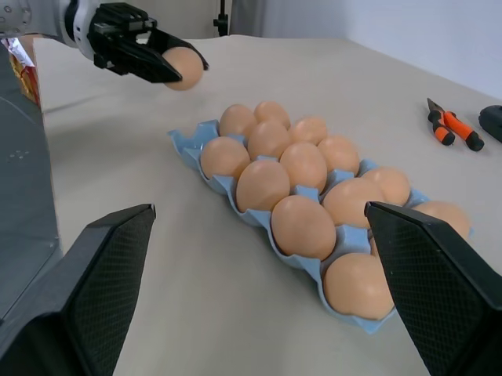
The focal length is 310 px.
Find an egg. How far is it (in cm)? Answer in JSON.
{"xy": [303, 231], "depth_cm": 21.2}
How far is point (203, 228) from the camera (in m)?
0.261
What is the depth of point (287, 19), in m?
1.110
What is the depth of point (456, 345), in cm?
6.2
